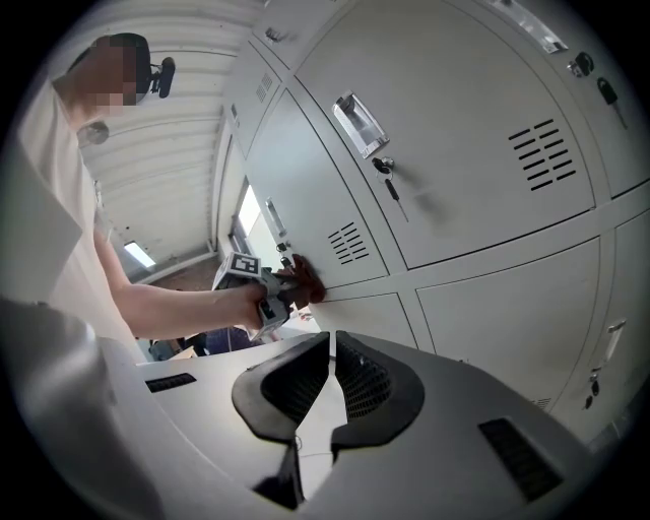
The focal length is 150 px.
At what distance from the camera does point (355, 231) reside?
0.238 metres

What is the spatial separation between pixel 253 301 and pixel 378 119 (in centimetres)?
33.0

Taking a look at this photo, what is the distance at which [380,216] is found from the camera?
0.203 meters

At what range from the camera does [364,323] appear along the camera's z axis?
300 mm

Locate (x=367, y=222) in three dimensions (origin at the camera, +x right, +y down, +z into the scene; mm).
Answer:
(54, -52, 220)

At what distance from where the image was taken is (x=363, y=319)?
11.74 inches

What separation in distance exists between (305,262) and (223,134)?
194.5 centimetres

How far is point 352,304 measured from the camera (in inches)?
11.88

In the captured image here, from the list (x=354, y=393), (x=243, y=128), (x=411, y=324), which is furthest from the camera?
(x=243, y=128)

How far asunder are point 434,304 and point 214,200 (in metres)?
3.036

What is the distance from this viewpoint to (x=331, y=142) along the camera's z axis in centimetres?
20.5

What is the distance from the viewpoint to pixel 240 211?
262.3 cm

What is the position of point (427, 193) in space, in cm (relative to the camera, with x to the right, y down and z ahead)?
(11.2, -7.5, 15.3)

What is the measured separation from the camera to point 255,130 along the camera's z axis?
12.45 inches

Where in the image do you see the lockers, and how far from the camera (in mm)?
(457, 153), 115 mm

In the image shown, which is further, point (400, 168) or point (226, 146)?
point (226, 146)

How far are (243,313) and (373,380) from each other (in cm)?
22.2

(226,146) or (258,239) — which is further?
(258,239)
